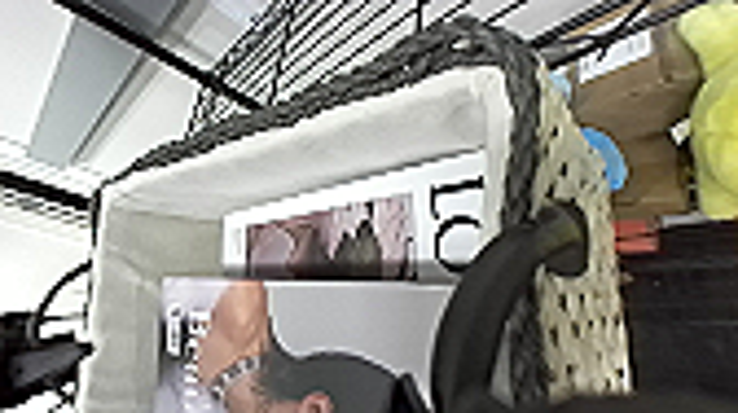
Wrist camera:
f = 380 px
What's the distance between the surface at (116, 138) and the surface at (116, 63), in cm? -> 44.7 cm
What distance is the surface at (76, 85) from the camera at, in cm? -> 90.1 cm
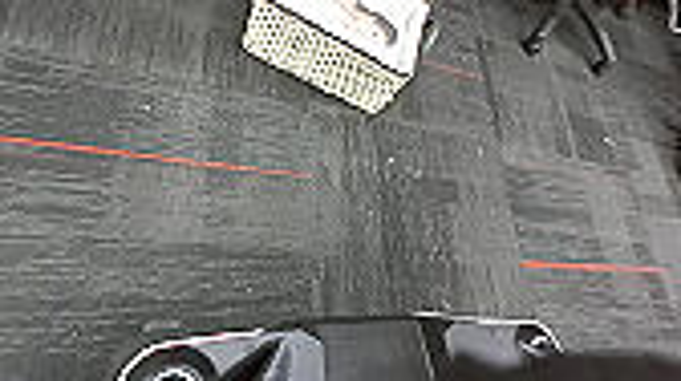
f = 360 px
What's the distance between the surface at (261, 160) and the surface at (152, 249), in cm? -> 29.0 cm
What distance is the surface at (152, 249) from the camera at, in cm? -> 67.2 cm
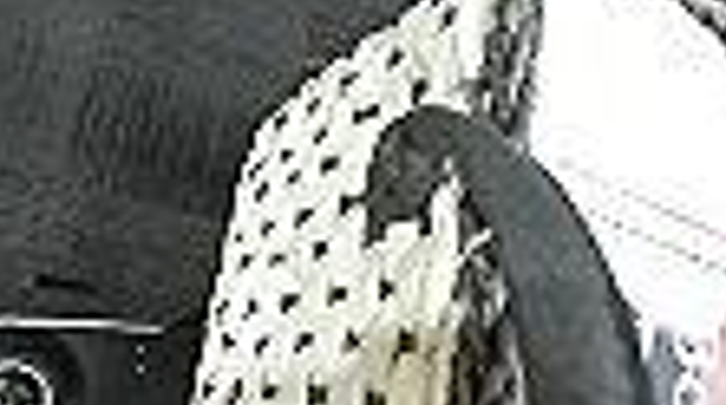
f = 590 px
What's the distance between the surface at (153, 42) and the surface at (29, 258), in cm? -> 29.7 cm
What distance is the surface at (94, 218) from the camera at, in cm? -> 68.4 cm
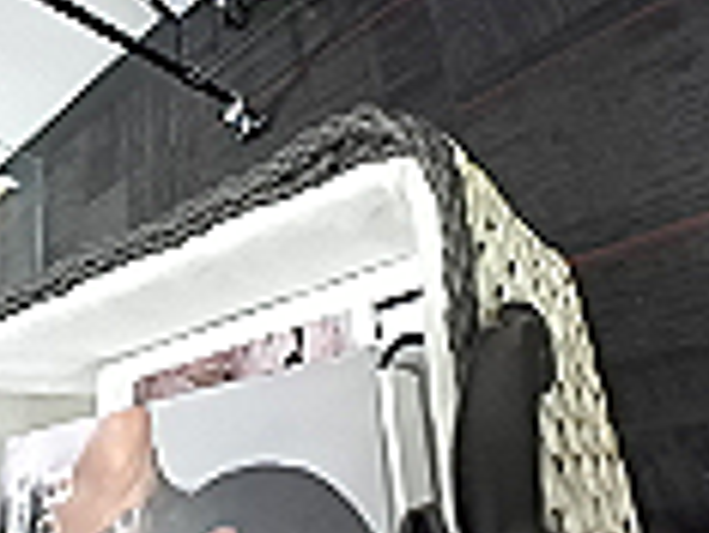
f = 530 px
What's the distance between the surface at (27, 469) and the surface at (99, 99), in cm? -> 155.2 cm
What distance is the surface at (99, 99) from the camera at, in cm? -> 164.4 cm
